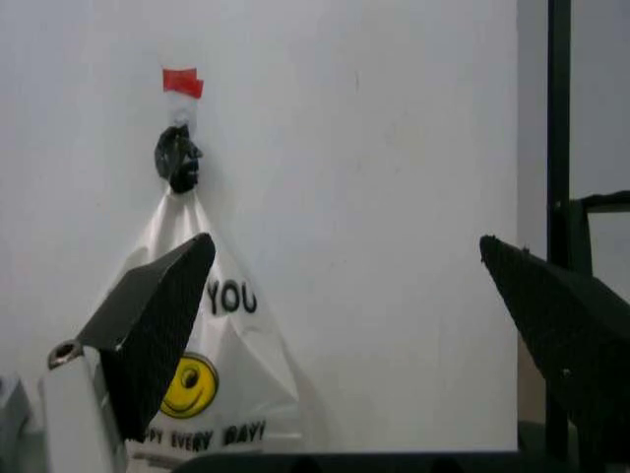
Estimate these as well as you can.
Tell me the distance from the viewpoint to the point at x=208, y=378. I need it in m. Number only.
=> 0.424
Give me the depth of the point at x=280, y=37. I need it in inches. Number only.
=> 18.9
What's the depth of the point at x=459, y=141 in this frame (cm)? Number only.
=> 48.7
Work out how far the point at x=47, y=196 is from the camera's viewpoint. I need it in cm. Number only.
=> 47.6
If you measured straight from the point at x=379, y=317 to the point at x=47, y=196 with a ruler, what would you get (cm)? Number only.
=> 51.9
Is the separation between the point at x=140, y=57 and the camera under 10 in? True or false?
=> False.
